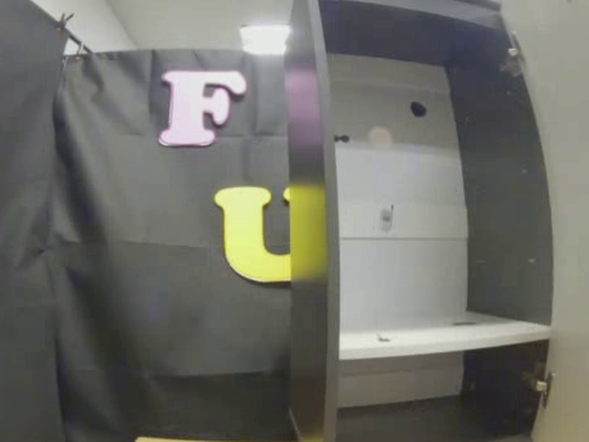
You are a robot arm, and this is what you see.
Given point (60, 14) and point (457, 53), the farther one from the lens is point (60, 14).
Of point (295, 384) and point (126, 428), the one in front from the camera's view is point (295, 384).
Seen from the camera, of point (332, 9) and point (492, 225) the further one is point (492, 225).
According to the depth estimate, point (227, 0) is 2.759 meters from the camera.
